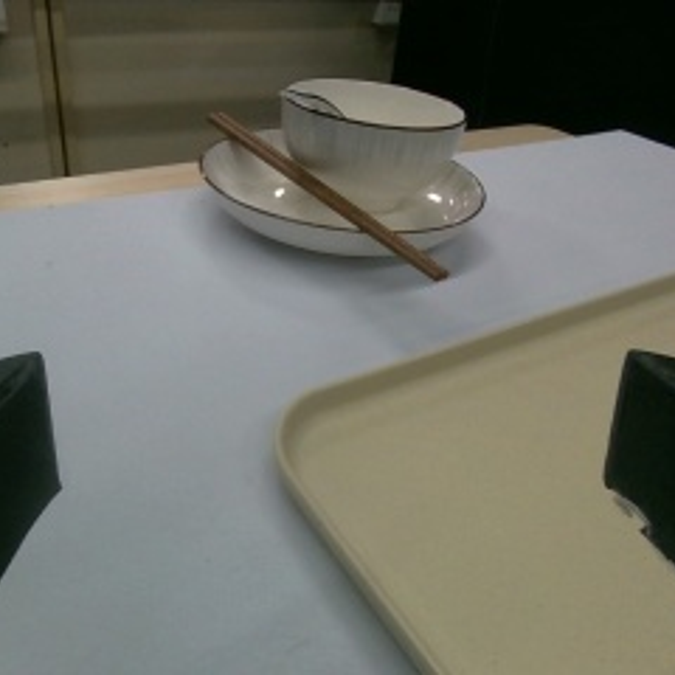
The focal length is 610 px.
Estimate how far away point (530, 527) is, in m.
0.205
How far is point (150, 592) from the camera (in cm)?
17.8
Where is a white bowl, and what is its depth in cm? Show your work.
Position in the image: (372, 133)
Opposite edges: (283, 124), (444, 164)
Span in the image = sqrt((444 - 283)**2 + (164 - 124)**2) = 166 px
Real span ~ 9.8 cm
Distance = focal length * real span / span in the image = 610 * 9.8 / 166 = 36.0 cm
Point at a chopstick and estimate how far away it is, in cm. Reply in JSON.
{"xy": [288, 167], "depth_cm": 37.2}
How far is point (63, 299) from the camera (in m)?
0.302
